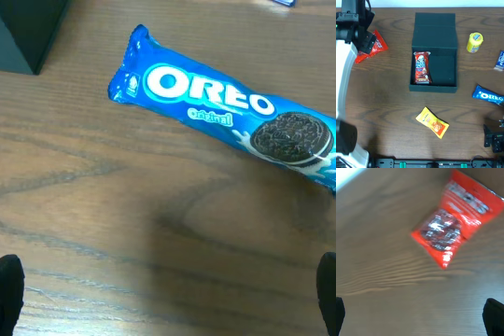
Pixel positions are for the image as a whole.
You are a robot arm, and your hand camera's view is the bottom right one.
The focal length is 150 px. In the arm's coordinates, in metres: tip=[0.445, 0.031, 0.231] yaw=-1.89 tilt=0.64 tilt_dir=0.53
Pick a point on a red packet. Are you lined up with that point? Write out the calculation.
Red packet: at (458, 217)
Spot straight below the gripper: (469, 264)
Gap right in the image ~ -0.017 m
Gap up in the image ~ 0.090 m
Image right, in the arm's axes = (cos(yaw), sin(yaw)) = (cos(-1.89), sin(-1.89)) = (-0.314, -0.949)
Image up, in the arm's axes = (-sin(yaw), cos(yaw)) = (0.949, -0.314)
Move = gap right * image right + gap up * image up = -0.017 * (-0.314, -0.949) + 0.090 * (0.949, -0.314) = (0.091, -0.012) m
New position = tip + move = (0.445, 0.031) + (0.091, -0.012) = (0.536, 0.019) m
Length of the move = sqrt(0.091**2 + (-0.012)**2) = 0.092 m
Lined up (within 0.02 m)? 0.092 >= 0.02, so no
